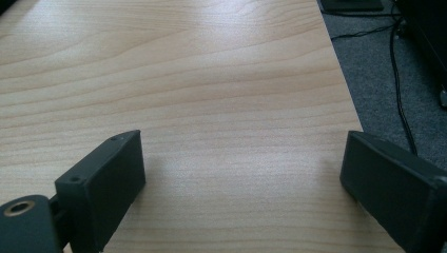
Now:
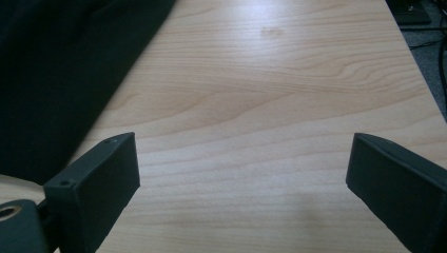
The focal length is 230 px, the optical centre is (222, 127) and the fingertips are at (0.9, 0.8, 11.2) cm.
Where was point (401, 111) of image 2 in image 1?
[294, 43]
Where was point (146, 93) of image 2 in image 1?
[20, 33]
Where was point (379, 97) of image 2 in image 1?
[274, 31]
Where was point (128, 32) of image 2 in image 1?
out of view
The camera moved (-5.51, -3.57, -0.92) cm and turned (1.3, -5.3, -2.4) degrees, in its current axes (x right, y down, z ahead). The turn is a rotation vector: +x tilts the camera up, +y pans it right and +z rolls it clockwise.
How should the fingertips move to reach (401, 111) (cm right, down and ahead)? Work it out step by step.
Same point in image 1: (294, 43)
Lens distortion: small
With the camera's turn undone = (294, 43) rotated by (-1.3, 5.3, 2.4) degrees = (321, 50)
Parallax in x = 321 - 401 = -80 px
Pixels from centre = 321 - 222 = 99 px
Depth = (focal length × move right - pixels from centre × move ahead) / parallax = (230 × (-5.51) - 99 × (-0.92)) / (-80) = (-1267.3 - (-91.08)) / (-80) = -1176.22 / (-80) = 14.7 cm
Right of the camera ≈ 11.6 cm
Down from the camera ≈ -1.0 cm
From the fingertips = (right, down, depth) - fingertips = (11.6, -1.0, 14.7) - (0.9, 0.8, 11.2) = (10.7, -1.8, 3.5) cm
Would the fingertips close on that exact spot? no
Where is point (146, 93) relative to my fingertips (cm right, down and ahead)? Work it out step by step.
Same point in image 1: (20, 33)
Lens distortion: small
With the camera's turn undone = (20, 33) rotated by (-1.3, 5.3, 2.4) degrees = (60, 38)
Parallax in x = 60 - 146 = -86 px
Pixels from centre = 60 - 222 = -162 px
Depth = (focal length × move right - pixels from centre × move ahead) / parallax = (230 × (-5.51) - (-162) × (-0.92)) / (-86) = (-1267.3 - 149.04) / (-86) = -1416.34 / (-86) = 16.5 cm
Right of the camera = (x - centre x) × depth / focal length = (146 - 222) × 16.5 / 230 = -5.5 cm
Down from the camera = (y - centre y) × depth / focal length = (93 - 127) × 16.5 / 230 = -2.4 cm
From the fingertips = (right, down, depth) - fingertips = (-5.5, -2.4, 16.5) - (0.9, 0.8, 11.2) = (-6.4, -3.2, 5.3) cm
Would the fingertips close on that exact spot? no
